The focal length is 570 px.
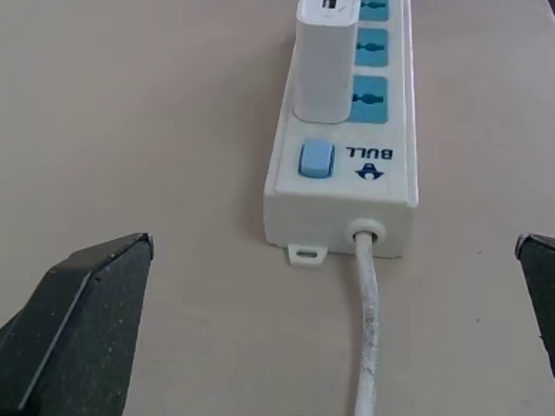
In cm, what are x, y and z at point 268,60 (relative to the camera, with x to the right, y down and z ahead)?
(-0.5, -8.3, 31.7)

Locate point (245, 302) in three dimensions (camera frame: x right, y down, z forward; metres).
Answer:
(-0.012, 0.036, 0.218)

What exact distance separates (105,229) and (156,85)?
99 mm

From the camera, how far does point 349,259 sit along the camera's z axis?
231 mm

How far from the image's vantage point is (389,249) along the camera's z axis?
0.225 m

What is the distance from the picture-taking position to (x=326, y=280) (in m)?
0.225

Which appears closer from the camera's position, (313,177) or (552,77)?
(313,177)

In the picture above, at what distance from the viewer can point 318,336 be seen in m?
0.208

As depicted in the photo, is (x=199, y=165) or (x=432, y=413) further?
(x=199, y=165)

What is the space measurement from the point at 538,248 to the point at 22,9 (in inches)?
14.47

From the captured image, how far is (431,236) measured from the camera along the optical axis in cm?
23.9

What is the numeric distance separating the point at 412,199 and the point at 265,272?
6.5 centimetres

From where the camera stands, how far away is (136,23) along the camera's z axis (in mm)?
347

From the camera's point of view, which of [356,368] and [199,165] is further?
[199,165]

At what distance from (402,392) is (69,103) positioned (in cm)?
22.1

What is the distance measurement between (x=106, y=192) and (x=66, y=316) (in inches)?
7.83

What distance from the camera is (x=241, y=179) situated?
259 millimetres

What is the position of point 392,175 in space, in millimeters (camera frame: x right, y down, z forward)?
(44, -12, 214)

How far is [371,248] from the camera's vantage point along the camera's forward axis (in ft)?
0.721

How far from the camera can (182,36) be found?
1.102 feet
